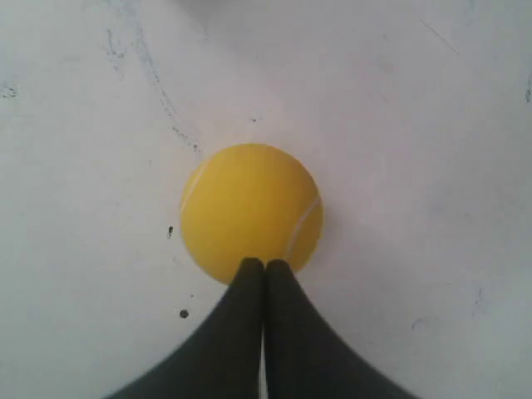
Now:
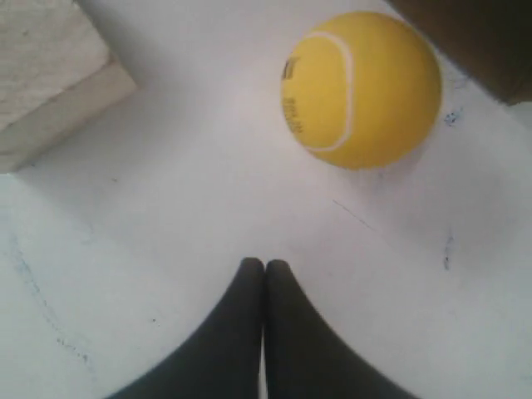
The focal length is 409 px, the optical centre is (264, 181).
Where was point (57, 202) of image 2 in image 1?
[177, 1]
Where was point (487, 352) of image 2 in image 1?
out of view
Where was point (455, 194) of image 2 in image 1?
out of view
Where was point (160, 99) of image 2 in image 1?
out of view
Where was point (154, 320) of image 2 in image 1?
[254, 120]
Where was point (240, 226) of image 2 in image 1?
[335, 41]
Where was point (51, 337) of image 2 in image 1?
[167, 124]
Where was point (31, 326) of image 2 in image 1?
[151, 112]
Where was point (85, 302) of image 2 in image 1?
[197, 96]
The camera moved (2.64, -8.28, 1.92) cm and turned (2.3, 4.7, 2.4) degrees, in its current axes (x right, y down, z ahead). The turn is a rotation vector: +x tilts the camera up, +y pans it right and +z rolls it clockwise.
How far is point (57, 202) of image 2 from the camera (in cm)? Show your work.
Match in image 1: (177, 1)
Lens distortion: small
Corrected for the turn = (177, 1) rotated by (-2.3, -4.7, -2.4) degrees = (136, 21)
Disparity in y = 21 - 202 = -181 px
Pixels from centre = 21 - 181 = -160 px
Depth = (focal length * move down - pixels from centre * move ahead) / disparity = (409 * (-8.28) - (-160) * 1.92) / (-181) = (-3386.52 - (-307.2)) / (-181) = -3079.32 / (-181) = 17.0 cm
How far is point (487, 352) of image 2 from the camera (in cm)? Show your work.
Match in image 1: out of view, so can't triangulate
Estimated depth: about 21.9 cm
